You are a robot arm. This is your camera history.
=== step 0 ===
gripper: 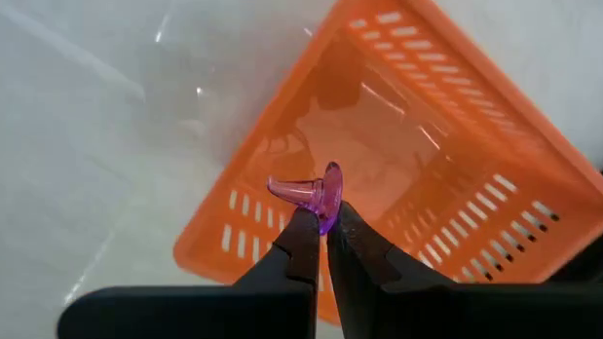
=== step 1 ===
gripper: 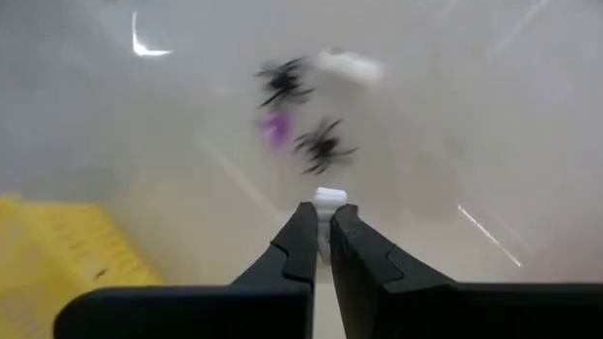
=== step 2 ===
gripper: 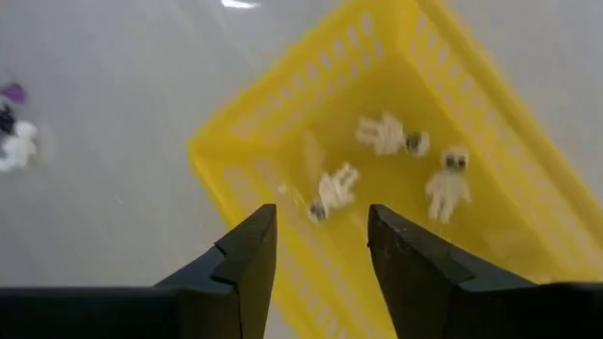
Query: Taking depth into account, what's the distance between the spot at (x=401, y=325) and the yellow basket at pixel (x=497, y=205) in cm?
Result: About 9.2 cm.
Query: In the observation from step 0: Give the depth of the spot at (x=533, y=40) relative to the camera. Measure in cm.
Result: About 15.5 cm.
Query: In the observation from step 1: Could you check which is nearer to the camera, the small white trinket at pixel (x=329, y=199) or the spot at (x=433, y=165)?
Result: The small white trinket at pixel (x=329, y=199).
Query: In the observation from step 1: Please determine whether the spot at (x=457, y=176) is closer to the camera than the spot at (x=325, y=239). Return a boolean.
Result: False
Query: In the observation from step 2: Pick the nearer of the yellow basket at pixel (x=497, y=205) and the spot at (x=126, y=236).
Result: The yellow basket at pixel (x=497, y=205).
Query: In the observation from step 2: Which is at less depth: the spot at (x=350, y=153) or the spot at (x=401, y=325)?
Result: The spot at (x=401, y=325).
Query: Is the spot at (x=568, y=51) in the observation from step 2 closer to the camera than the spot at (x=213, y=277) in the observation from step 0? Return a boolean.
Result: False
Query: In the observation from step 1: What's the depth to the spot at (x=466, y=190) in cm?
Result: About 17.4 cm.
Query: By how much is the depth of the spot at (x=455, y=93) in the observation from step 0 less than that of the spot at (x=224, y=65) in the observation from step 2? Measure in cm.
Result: 6.4 cm.
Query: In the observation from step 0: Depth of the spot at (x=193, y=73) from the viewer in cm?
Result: About 13.7 cm.
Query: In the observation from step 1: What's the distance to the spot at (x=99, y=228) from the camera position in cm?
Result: About 19.9 cm.
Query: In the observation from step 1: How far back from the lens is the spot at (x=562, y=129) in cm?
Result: About 16.3 cm.
